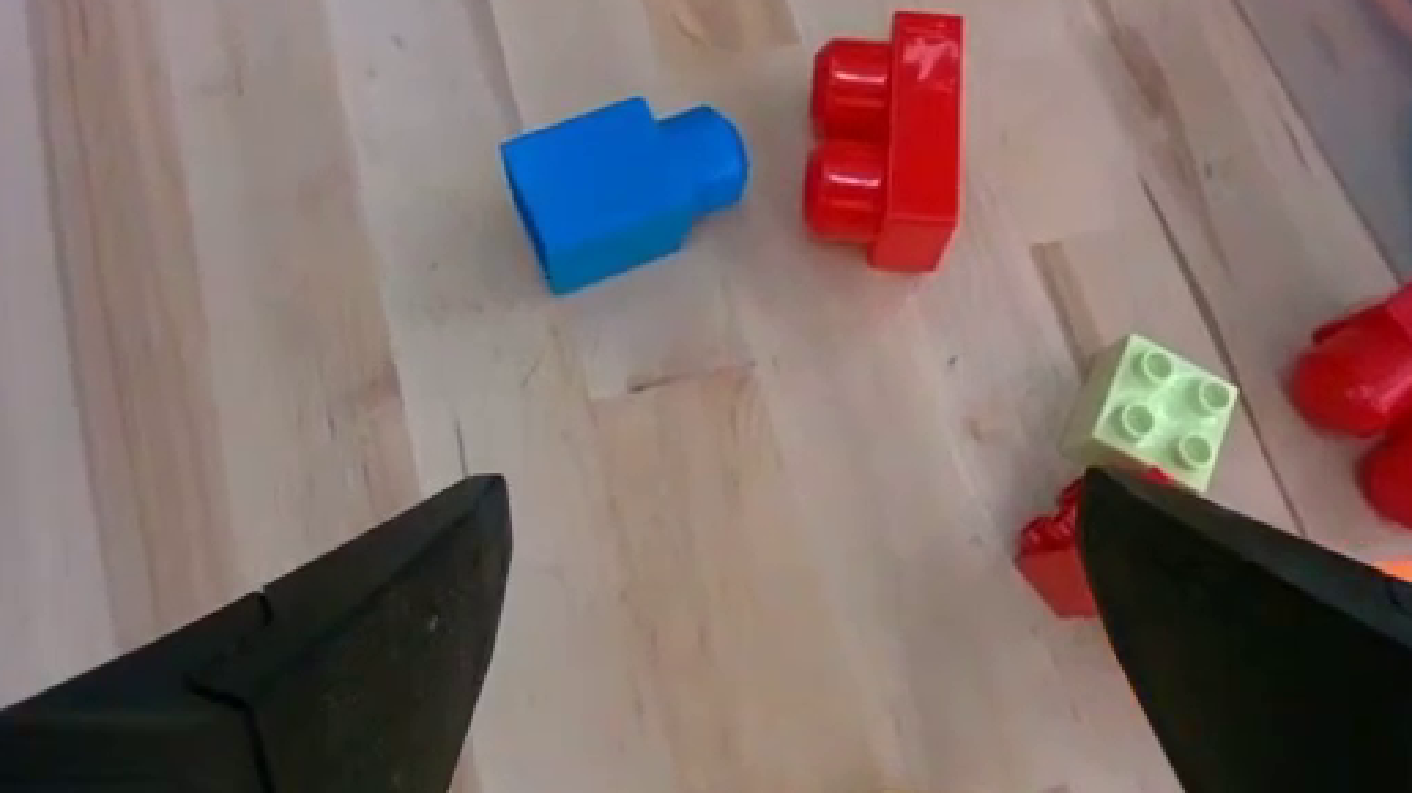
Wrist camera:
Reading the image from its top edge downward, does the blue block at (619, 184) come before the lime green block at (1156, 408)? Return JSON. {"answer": "yes"}
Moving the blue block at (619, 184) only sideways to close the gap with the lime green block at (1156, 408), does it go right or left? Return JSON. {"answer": "right"}
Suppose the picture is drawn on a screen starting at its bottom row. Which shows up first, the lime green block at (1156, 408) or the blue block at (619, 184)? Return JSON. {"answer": "the lime green block"}
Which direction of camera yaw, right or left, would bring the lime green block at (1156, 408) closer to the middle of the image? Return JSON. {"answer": "right"}
